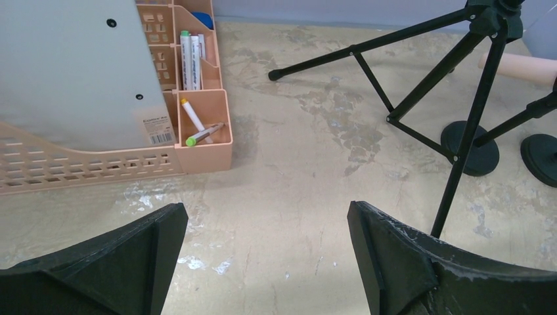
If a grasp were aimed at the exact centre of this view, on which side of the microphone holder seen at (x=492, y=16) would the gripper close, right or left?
left

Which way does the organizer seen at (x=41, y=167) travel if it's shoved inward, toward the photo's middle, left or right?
right

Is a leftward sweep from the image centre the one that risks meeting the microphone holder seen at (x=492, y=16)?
no

